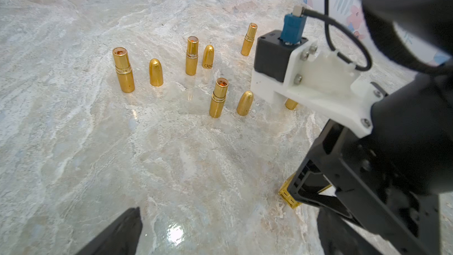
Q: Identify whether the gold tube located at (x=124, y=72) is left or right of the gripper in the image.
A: left
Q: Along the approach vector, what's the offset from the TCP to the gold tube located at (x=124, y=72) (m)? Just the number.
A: 0.176
